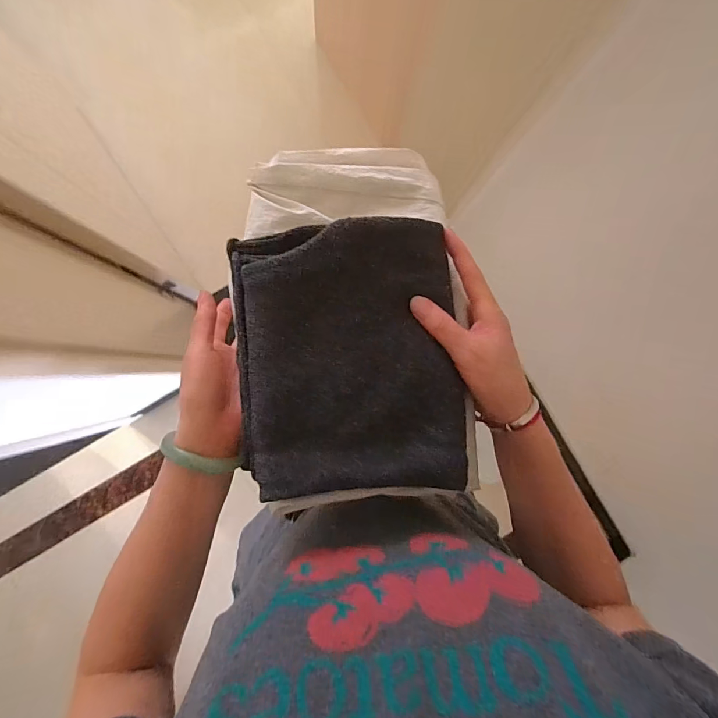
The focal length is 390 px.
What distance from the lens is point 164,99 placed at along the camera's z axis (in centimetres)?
152.7

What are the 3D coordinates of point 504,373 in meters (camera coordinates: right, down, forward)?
(0.116, 0.011, 0.314)

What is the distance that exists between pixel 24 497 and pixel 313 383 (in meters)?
1.458

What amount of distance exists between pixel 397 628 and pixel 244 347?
0.218m

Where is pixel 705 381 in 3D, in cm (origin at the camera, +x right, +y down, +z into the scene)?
(40.3, 2.6, 45.7)

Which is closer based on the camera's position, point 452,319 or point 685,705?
point 685,705

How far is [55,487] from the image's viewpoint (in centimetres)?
128.8

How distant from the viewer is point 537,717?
192 mm

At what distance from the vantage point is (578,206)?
65.4 cm

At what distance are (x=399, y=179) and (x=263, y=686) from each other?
39.7 cm

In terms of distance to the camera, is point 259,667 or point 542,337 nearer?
point 259,667

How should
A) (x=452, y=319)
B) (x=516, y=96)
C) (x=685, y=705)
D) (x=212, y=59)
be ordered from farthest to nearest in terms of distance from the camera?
(x=212, y=59), (x=516, y=96), (x=452, y=319), (x=685, y=705)

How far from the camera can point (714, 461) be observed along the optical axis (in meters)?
0.438

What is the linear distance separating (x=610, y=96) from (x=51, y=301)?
101.0 centimetres

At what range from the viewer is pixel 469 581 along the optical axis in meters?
0.259

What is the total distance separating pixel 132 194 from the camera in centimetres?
129.6

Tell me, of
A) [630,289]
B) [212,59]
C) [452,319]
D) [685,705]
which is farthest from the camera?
[212,59]

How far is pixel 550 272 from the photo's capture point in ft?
2.329

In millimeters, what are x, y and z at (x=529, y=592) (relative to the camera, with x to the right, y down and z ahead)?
(109, 149, 252)

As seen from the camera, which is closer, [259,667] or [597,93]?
[259,667]

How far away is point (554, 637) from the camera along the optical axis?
22.8 cm

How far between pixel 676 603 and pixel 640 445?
0.190 metres

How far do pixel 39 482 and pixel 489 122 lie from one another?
5.315 ft
